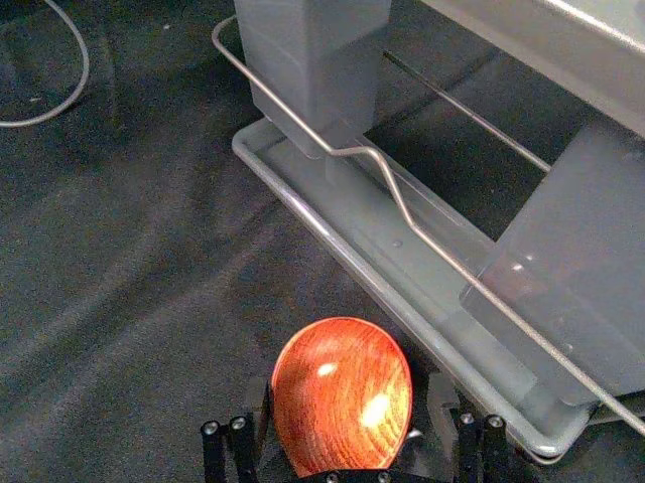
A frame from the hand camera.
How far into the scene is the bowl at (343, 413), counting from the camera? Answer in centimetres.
15.5 centimetres
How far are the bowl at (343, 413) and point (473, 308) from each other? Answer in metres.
0.067 metres
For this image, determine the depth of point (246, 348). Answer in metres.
0.196 metres
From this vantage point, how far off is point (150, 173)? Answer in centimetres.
24.8 centimetres
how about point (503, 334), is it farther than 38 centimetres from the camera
No
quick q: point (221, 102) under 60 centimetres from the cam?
Yes
